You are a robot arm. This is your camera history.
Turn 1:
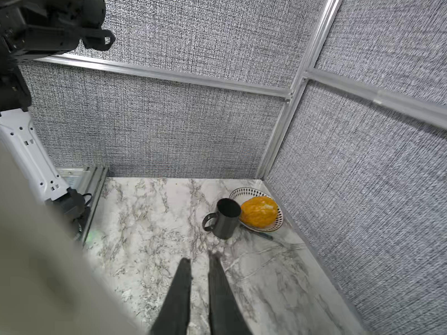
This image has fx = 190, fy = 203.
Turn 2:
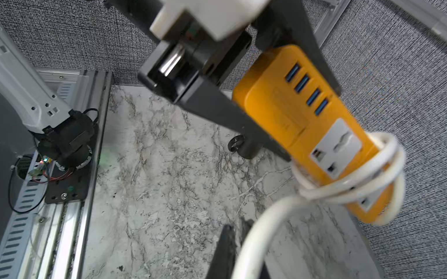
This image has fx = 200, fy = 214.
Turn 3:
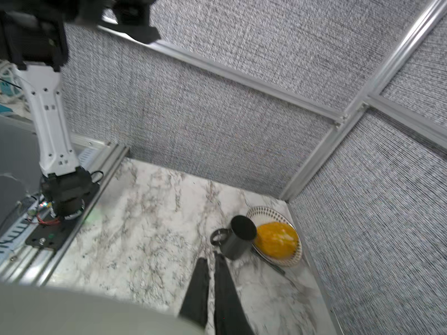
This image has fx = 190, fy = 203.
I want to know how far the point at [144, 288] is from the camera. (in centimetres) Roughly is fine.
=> Approx. 41 cm.
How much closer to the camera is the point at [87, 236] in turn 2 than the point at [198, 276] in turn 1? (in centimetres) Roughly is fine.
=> 7 cm.
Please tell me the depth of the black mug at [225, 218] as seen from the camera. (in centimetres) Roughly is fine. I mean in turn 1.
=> Approx. 58 cm.
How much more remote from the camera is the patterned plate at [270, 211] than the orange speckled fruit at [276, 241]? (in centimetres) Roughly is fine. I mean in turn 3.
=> Approx. 13 cm.
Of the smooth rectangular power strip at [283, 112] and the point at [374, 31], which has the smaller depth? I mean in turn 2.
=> The smooth rectangular power strip at [283, 112].
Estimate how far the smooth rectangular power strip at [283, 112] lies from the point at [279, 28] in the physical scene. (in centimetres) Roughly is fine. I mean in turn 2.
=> Approx. 5 cm.
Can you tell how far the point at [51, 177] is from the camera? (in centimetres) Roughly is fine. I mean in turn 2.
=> Approx. 46 cm.
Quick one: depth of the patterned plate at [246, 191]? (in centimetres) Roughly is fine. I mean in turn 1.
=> Approx. 81 cm.
